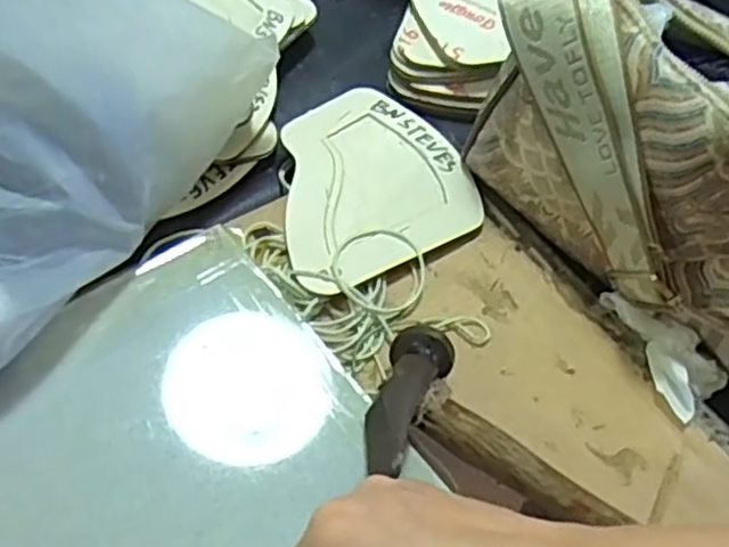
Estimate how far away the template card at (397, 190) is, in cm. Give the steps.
Endpoints: (290, 263), (472, 178)
True size ≈ 11.4 cm
Apparent size = √((472 - 290)² + (263 - 178)²) = 201 px
Focal length ≈ 770 px
Depth = focal length × true size / apparent size = 770 × 11.4 / 201 = 43.7 cm
